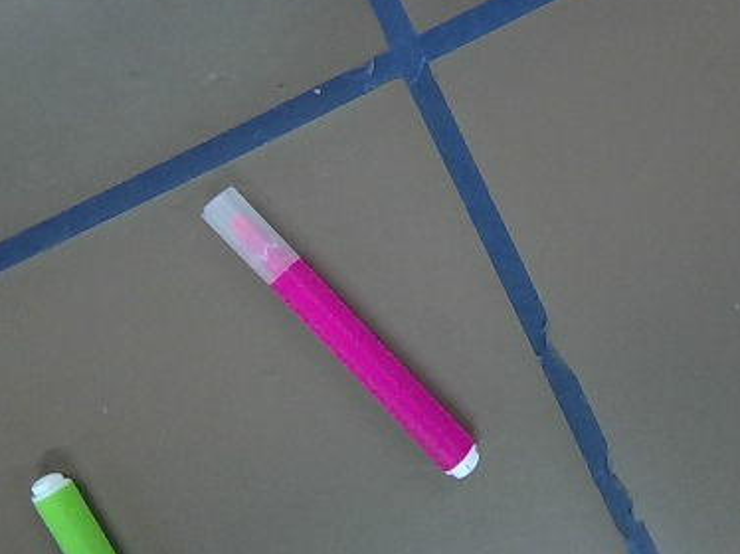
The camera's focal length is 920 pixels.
Input: How far would I have to move to get from the spot at pixel <46, 450> to the spot at pixel <181, 551> in a straight line?
(a) 1.8 inches
(b) 2.5 inches
Output: (b)
Input: Compute the depth of the spot at pixel <444, 186> in camera coordinates.
(a) 29.8 inches
(b) 19.5 inches
(c) 45.6 inches
(d) 12.8 inches
Output: (d)
Input: What's the depth of the spot at pixel <386, 430> in this frame?
(a) 24.1 inches
(b) 13.4 inches
Output: (b)
